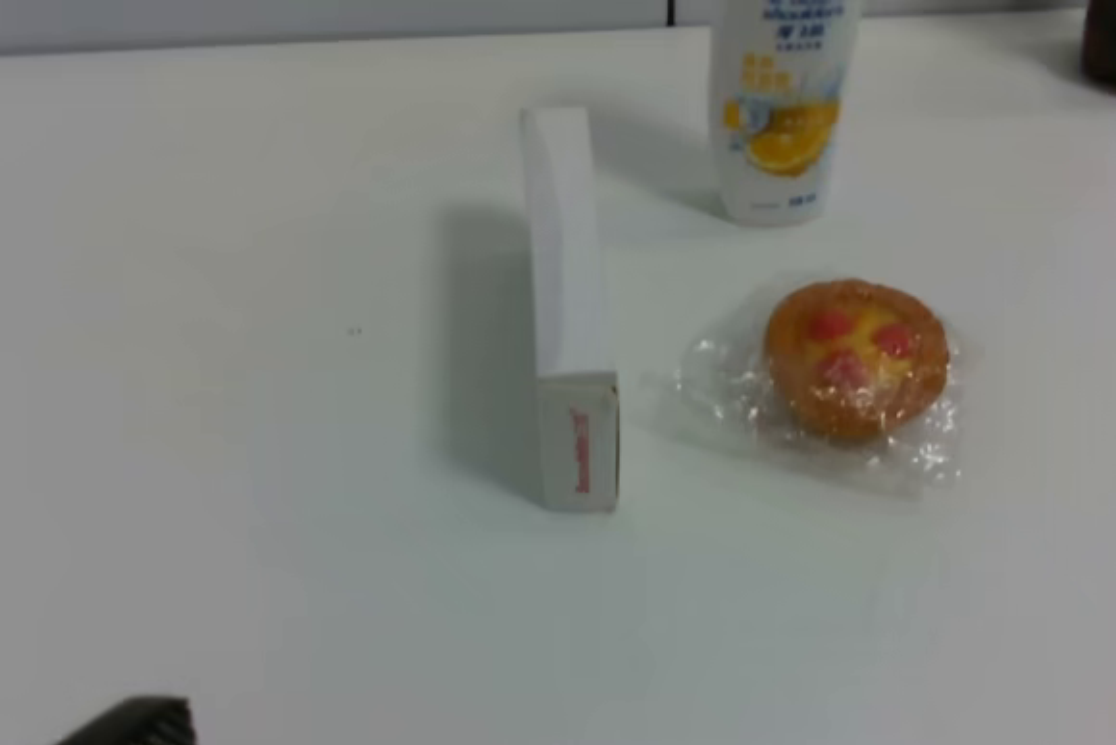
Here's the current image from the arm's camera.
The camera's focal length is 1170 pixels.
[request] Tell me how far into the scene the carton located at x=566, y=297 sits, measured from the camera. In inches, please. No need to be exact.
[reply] About 16 inches.
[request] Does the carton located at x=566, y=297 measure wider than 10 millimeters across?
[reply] Yes
